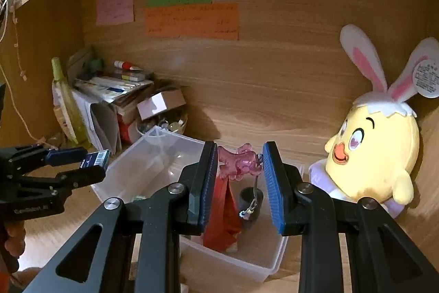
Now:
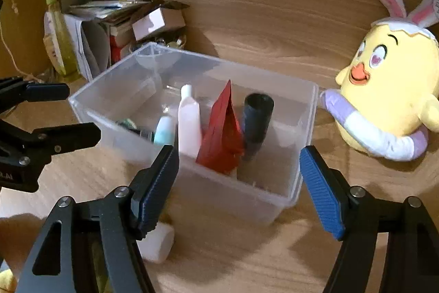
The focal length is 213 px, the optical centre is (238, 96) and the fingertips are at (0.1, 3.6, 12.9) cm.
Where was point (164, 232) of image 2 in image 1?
[181, 290]
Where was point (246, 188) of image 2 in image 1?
[240, 262]
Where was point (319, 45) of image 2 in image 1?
[308, 118]
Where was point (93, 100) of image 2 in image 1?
[110, 182]
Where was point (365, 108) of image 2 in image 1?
[345, 184]
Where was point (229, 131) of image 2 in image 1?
[228, 211]
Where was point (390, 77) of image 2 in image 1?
[366, 157]
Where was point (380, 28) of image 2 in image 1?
[359, 110]
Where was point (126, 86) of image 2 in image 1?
[137, 166]
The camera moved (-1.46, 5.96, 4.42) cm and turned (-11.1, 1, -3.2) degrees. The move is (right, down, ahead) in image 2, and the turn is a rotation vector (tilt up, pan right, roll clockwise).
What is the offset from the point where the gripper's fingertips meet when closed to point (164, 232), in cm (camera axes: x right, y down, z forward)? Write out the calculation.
Same point in image 1: (181, 290)
Lens distortion: too large to triangulate
Depth ~ 14.1 cm
Right of the camera ~ -6.1 cm
Down from the camera ~ 11.2 cm
From the fingertips = (right, down, depth) - fingertips = (-6.1, 11.2, 14.1) - (0.1, 3.6, 12.9) = (-6.2, 7.6, 1.2) cm
Would closing now pinch that exact spot? no
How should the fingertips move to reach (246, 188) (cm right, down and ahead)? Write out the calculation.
Same point in image 1: (240, 262)
Lens distortion: too large to triangulate
Depth ~ 13.9 cm
Right of the camera ~ 0.6 cm
Down from the camera ~ 6.4 cm
From the fingertips = (right, down, depth) - fingertips = (0.6, 6.4, 13.9) - (0.1, 3.6, 12.9) = (0.5, 2.8, 1.0) cm
Would closing now pinch that exact spot? no
